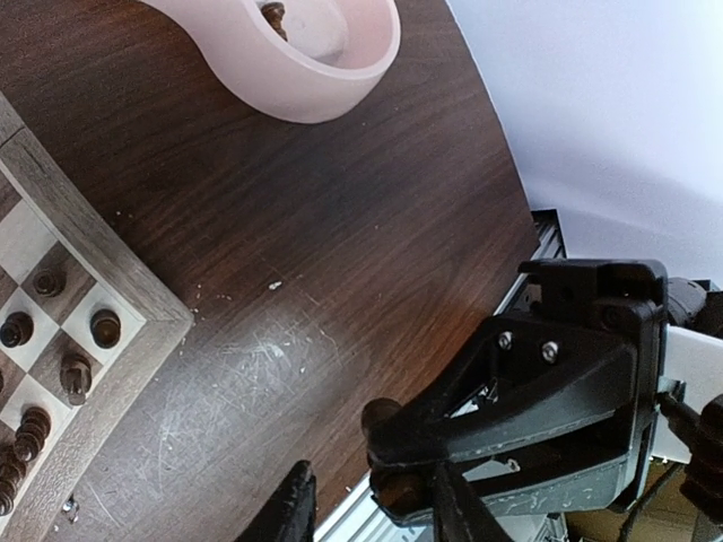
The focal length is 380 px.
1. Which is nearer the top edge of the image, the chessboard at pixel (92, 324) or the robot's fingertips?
The chessboard at pixel (92, 324) is closer to the top edge than the robot's fingertips.
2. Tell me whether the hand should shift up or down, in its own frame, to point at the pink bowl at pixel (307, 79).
Shift up.
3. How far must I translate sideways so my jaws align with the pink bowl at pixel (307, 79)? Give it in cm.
Probably 4.3 centimetres left.
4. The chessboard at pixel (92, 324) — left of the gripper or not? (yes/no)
yes
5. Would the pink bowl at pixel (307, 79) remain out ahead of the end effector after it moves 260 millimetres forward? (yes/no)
no
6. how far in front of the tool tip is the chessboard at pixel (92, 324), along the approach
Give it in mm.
66 millimetres from the fingertips.
